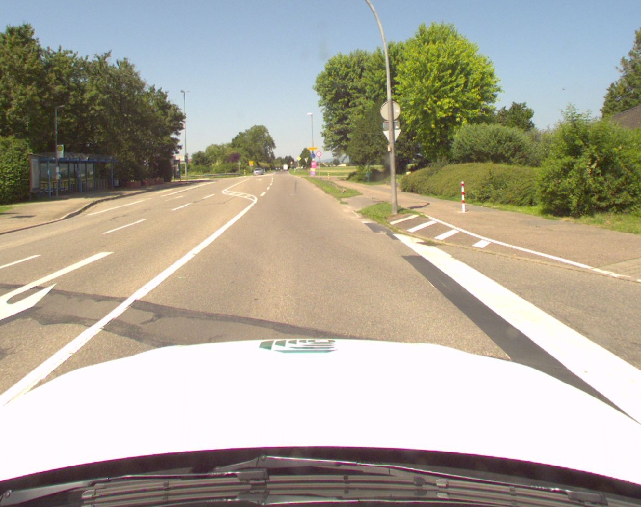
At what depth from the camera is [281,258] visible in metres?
7.87

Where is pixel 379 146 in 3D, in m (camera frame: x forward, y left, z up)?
(40.05, -5.11, 9.15)

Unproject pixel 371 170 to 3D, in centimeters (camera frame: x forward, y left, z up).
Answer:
(4779, -523, 850)

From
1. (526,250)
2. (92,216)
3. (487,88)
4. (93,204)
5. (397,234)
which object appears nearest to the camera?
(526,250)

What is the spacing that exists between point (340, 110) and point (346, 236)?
41620mm

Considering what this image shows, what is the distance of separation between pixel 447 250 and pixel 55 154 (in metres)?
24.9

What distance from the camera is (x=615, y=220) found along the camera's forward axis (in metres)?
11.4

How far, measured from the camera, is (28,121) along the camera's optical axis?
2380 centimetres

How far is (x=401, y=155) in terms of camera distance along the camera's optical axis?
42.2 metres

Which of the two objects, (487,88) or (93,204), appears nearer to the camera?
(93,204)

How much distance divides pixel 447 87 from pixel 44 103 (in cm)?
2754

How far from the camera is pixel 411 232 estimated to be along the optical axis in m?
11.1

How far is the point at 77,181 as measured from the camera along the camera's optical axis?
111 ft

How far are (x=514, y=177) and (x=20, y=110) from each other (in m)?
24.6

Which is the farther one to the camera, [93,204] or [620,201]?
[93,204]

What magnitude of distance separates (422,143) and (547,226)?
92.6 feet

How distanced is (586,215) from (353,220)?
19.2 feet

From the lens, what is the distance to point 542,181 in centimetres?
1298

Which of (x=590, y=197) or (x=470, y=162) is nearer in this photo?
(x=590, y=197)

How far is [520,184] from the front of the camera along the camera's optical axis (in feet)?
53.7

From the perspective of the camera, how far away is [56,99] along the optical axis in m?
25.8

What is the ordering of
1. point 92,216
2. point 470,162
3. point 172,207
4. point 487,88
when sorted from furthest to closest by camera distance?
point 487,88 > point 470,162 > point 172,207 > point 92,216

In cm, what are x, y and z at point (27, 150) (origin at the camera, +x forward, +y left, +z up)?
(2312, 1540, 524)
